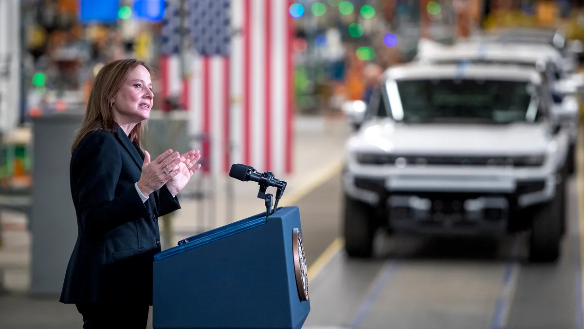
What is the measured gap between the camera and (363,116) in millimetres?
20344

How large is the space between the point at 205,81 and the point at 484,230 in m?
13.5

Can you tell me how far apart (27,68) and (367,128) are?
1731 cm

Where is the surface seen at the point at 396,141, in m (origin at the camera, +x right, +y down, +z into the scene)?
(0.92, -0.21, 18.41)

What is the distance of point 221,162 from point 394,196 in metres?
13.5

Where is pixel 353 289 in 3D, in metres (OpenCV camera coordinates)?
(0.49, 1.00, 16.75)

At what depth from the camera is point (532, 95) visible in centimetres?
2014

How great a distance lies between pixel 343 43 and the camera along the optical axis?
260 ft

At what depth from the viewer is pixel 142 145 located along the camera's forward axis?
23.3 feet

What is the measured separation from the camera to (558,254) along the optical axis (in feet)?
61.7

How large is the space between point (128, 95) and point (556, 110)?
1399 cm

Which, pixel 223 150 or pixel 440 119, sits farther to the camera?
pixel 223 150

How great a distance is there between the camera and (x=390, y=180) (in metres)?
18.0

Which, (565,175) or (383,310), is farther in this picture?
(565,175)

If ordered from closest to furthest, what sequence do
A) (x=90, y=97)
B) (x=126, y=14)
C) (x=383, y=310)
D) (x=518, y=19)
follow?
(x=90, y=97) < (x=383, y=310) < (x=126, y=14) < (x=518, y=19)

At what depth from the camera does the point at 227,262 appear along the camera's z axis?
6.22 metres

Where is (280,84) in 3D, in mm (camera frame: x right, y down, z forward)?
(-178, -1247, 32312)

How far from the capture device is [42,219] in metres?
15.6

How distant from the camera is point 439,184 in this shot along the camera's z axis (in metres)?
18.0

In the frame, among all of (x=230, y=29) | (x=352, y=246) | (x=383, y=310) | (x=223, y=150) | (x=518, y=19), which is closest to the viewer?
(x=383, y=310)

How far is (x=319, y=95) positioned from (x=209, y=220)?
4839 centimetres

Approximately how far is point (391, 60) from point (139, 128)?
202 feet

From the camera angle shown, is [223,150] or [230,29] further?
[223,150]
